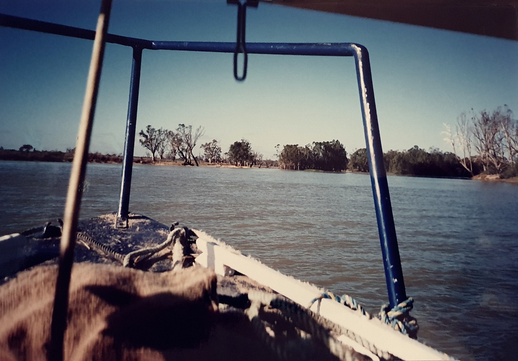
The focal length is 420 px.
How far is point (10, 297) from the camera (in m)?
1.039
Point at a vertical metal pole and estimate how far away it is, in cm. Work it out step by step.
Position in the image: (380, 181)
Endpoints: (359, 46), (398, 303)
Size in the image = √((398 - 359)² + (303 - 46)²) = 260 px
Actual size ≈ 85.8 cm
Depth = focal length × actual size / size in the image = 420 × 85.8 / 260 = 138.6 cm
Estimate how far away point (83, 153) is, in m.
0.787
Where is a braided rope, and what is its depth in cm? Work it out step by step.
Position in the image: (304, 325)
Endpoints: (251, 305), (389, 358)
Size in the image = √((389 - 251)² + (358 - 305)²) = 148 px
Actual size ≈ 43.0 cm
Depth = focal length × actual size / size in the image = 420 × 43.0 / 148 = 122.0 cm
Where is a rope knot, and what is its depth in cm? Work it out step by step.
Position in the image: (342, 301)
Endpoints: (313, 298), (370, 314)
Size in the image = √((370 - 313)² + (314 - 298)²) = 59 px
Actual size ≈ 17.6 cm
Depth = focal length × actual size / size in the image = 420 × 17.6 / 59 = 125.3 cm
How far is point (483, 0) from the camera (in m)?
1.741
